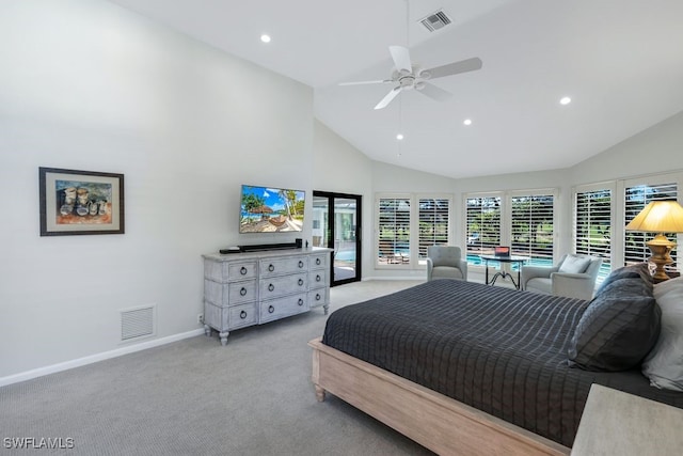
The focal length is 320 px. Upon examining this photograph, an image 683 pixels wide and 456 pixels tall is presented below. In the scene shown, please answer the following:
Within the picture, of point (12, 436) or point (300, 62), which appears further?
point (300, 62)

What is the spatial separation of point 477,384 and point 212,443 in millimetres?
1669

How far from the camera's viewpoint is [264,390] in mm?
2648

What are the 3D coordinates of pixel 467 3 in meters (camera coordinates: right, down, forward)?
(1.20, -2.13, 3.00)

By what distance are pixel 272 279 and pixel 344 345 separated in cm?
188

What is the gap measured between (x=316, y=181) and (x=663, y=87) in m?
5.02

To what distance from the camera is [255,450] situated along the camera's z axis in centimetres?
196

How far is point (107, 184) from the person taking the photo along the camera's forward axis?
316cm

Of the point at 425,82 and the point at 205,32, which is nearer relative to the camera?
the point at 425,82

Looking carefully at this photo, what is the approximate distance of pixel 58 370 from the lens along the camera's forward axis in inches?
115

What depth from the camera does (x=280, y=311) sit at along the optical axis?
4062mm

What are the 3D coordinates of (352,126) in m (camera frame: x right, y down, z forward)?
(0.21, -1.90, 5.91)

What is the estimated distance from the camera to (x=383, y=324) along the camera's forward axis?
7.16 feet

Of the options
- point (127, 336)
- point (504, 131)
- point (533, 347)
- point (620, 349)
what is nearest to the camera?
point (620, 349)

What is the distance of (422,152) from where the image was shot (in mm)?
6285

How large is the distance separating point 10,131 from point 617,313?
4.42m

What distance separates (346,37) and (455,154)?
3.32m

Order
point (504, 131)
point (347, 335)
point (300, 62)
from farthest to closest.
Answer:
point (504, 131)
point (300, 62)
point (347, 335)

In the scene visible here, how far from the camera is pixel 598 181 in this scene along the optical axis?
17.6ft

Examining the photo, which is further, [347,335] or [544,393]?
[347,335]

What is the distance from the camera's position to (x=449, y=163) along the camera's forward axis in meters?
6.57

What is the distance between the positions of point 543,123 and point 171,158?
5.06 m

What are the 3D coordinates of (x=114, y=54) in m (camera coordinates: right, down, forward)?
(-2.29, -1.75, 3.20)
